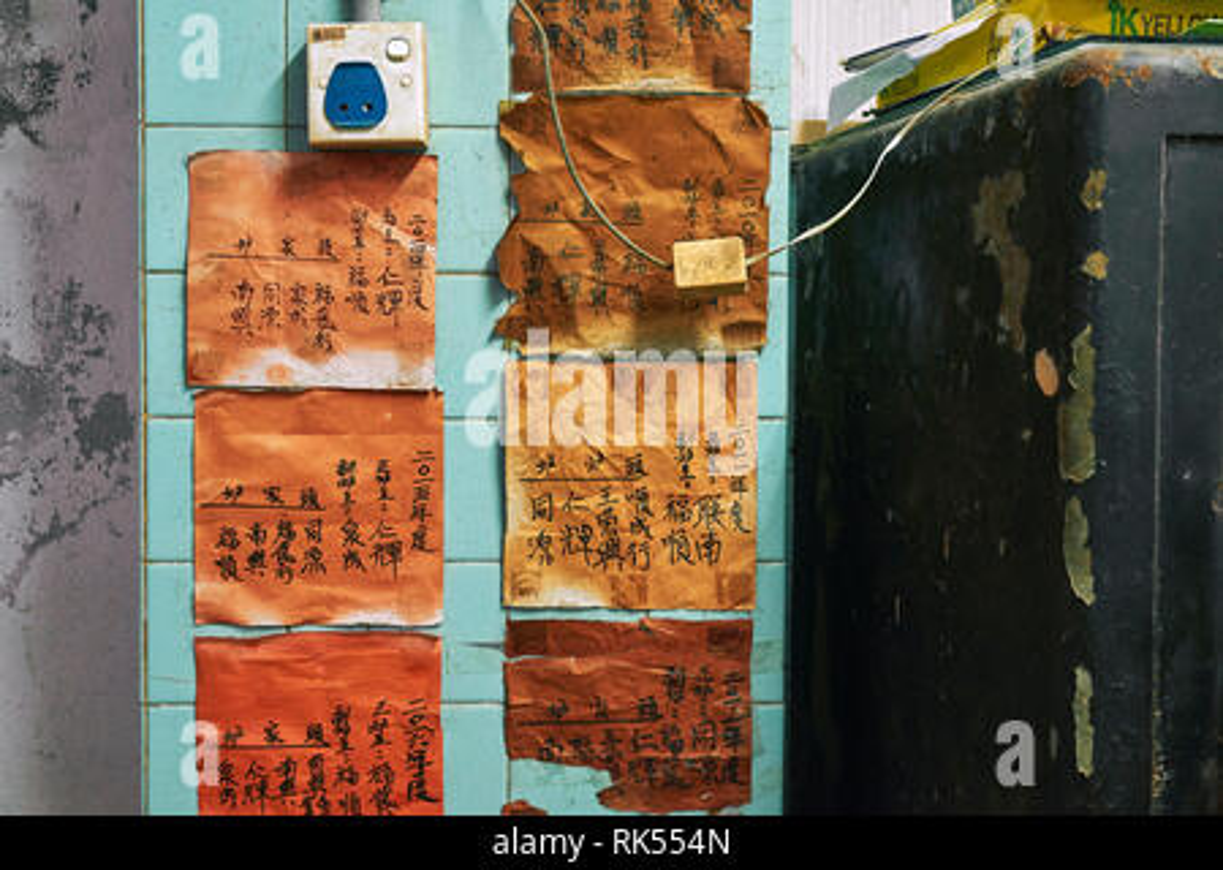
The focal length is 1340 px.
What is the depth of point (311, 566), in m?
0.967
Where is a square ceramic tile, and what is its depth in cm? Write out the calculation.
Location: (175, 183)
Edges: (145, 265), (221, 129)
Size in the image = √((221 - 145)² + (265 - 129)²) = 156 px
Actual size ≈ 11.2 cm
Depth = focal length × actual size / size in the image = 1340 × 11.2 / 156 = 96.2 cm
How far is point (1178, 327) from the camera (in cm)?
74.6
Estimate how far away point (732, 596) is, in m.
0.981
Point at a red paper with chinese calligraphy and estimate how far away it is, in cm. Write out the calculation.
Location: (650, 207)
Edges: (504, 335), (762, 112)
Size in the image = √((762 - 504)² + (335 - 112)²) = 341 px
Actual size ≈ 24.6 cm
Depth = focal length × actual size / size in the image = 1340 × 24.6 / 341 = 96.7 cm
